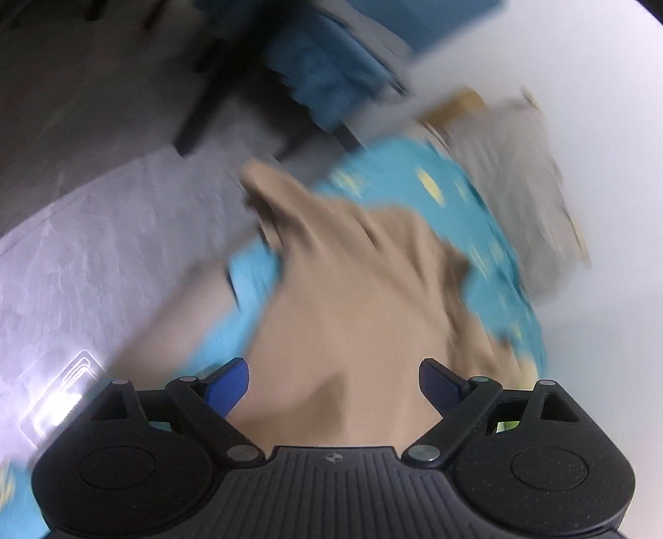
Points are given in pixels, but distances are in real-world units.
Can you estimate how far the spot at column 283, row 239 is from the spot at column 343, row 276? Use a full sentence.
The real-world distance between the spot at column 343, row 276 and the spot at column 283, row 239 is approximately 2.2 inches.
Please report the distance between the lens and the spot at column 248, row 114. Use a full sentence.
The z-distance from the camera to the spot at column 248, row 114 is 33.5 inches.
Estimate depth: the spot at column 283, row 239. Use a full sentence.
The range from the camera to the spot at column 283, row 239 is 9.3 inches.
